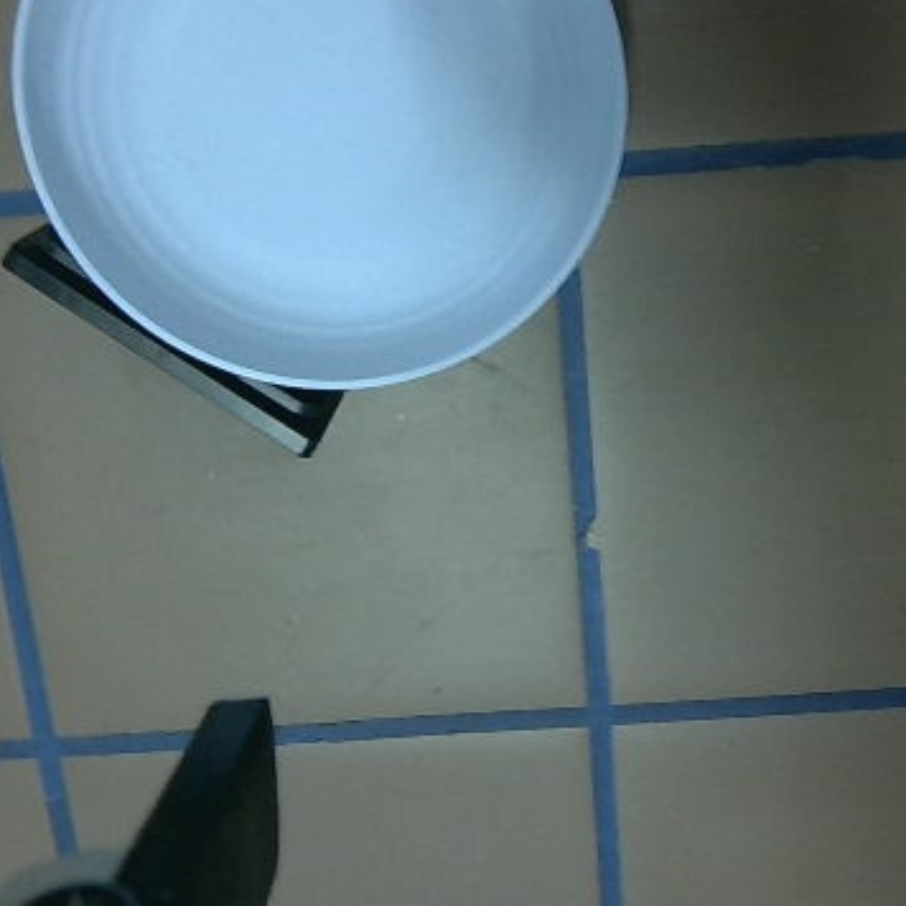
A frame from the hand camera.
fingertips—the plate seen at [319, 90] distance in inches? Roughly is fine.
12 in
